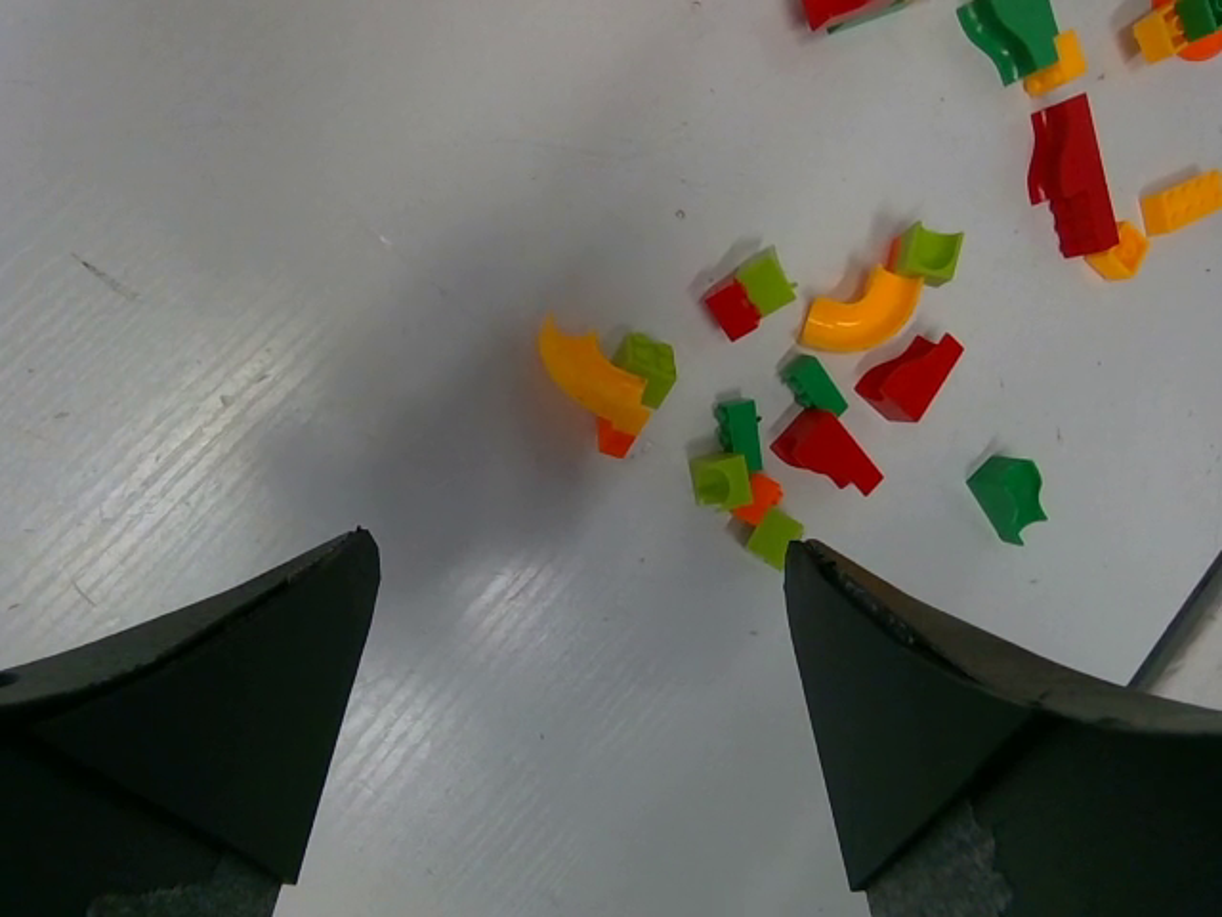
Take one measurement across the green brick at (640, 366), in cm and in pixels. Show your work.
Real span ≈ 1.9 cm
Endpoints: (615, 354), (673, 383)
Apparent span = √((673 - 615)² + (383 - 354)²) = 65 px
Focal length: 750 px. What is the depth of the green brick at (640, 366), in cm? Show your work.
Distance = focal length · real span / apparent span = 750 · 1.9 / 65 = 21.9 cm
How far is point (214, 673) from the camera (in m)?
0.09
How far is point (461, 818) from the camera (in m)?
0.23
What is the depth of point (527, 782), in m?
0.24
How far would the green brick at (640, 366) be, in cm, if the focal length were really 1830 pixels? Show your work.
Distance = focal length · real span / apparent span = 1830 · 1.9 / 65 = 53.5 cm
